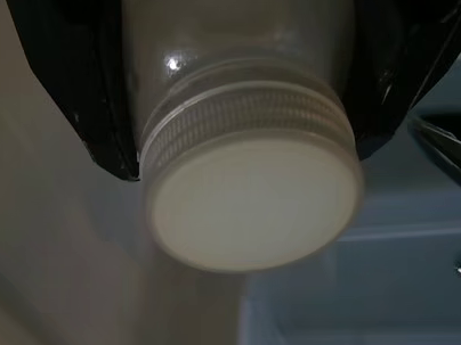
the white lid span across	1.3 inches.
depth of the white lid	2.6 inches.
